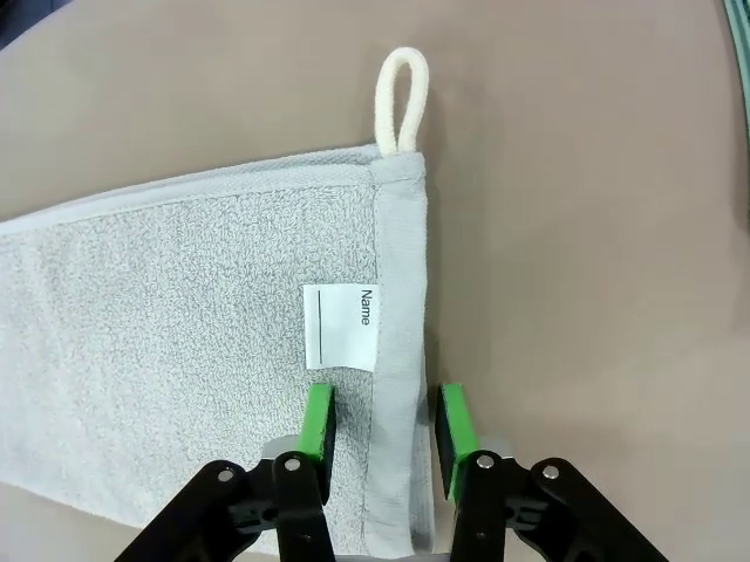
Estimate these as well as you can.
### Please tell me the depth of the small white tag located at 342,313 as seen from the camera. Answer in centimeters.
approx. 15.0 cm

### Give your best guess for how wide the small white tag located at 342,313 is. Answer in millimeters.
approx. 26 mm

